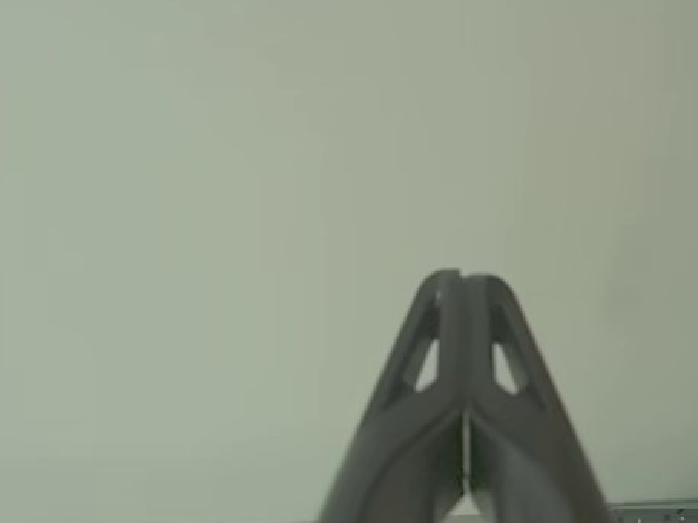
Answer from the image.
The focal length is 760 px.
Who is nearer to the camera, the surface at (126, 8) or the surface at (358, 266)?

The surface at (126, 8).

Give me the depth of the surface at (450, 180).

About 26.5 inches.

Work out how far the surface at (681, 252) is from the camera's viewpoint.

About 27.9 inches.

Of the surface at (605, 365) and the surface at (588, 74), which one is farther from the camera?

The surface at (605, 365).

